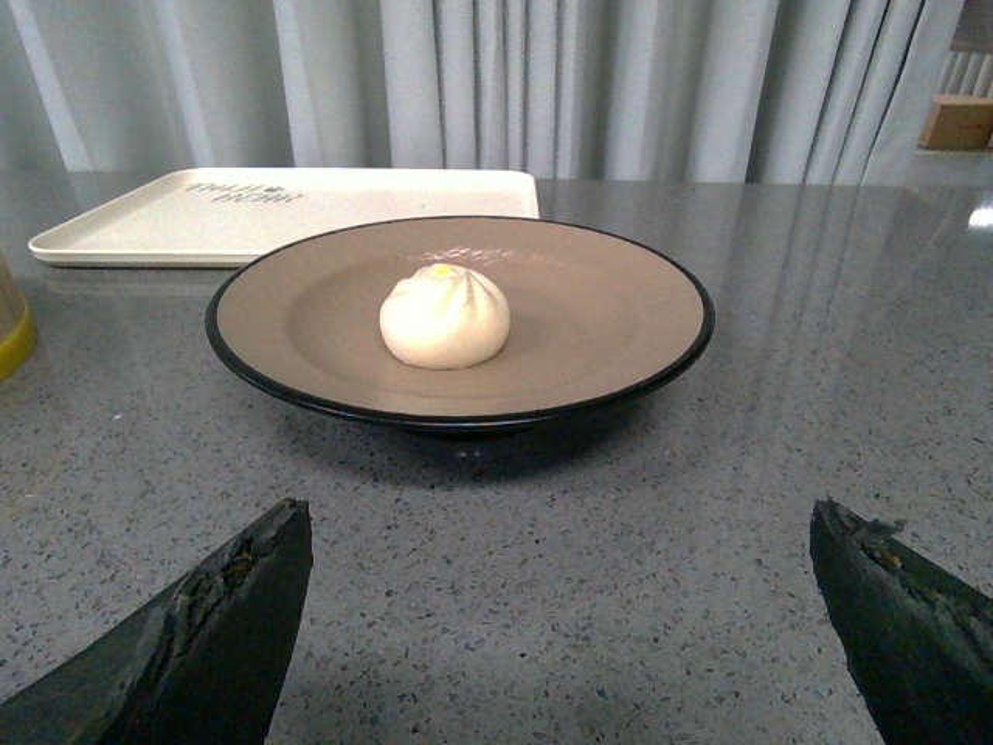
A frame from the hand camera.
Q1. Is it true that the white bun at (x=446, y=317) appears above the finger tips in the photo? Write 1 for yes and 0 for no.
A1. 1.

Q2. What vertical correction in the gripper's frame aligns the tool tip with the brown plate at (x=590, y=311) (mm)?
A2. 59 millimeters down.

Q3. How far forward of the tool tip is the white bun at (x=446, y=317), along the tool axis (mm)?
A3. 160 millimeters.

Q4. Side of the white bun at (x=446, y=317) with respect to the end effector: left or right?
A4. Left.

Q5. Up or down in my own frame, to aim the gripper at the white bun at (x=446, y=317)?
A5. Down.

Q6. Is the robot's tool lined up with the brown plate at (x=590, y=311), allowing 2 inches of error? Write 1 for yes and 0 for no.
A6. 0

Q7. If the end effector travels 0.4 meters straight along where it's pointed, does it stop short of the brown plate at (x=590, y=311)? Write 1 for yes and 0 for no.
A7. 0

